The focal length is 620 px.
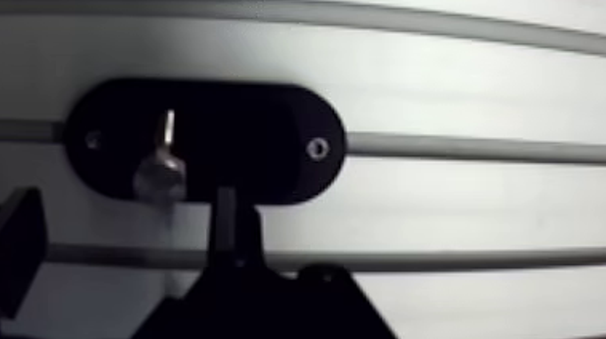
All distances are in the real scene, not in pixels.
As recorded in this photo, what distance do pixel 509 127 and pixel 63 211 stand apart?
18.7cm

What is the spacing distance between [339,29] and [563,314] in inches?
7.00

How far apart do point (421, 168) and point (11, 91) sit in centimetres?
16.6

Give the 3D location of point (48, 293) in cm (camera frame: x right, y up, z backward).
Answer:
(-10.4, -5.2, -23.5)

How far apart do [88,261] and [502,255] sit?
0.183 m

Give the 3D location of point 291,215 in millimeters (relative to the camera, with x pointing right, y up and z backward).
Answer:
(-4, -18, -244)

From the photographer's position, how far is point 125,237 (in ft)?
0.770

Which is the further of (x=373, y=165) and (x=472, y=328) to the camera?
(x=472, y=328)

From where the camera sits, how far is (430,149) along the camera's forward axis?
0.833 feet

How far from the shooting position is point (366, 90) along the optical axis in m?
0.238

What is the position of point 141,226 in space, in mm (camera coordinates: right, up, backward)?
(-63, -23, -235)

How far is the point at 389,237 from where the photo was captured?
0.253 meters

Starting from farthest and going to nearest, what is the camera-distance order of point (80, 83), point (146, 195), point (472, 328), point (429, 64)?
1. point (472, 328)
2. point (429, 64)
3. point (80, 83)
4. point (146, 195)

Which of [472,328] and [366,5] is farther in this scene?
[472,328]

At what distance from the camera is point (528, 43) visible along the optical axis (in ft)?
0.819

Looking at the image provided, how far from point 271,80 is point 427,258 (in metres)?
0.105

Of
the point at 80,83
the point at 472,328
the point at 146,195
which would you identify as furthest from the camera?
the point at 472,328

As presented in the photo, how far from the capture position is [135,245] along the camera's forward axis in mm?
236

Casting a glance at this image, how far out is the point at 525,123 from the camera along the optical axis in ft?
0.827

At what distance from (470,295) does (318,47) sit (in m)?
0.130

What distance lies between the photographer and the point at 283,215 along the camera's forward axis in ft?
0.799

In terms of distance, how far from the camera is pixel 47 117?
220 millimetres

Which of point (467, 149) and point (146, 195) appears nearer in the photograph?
point (146, 195)
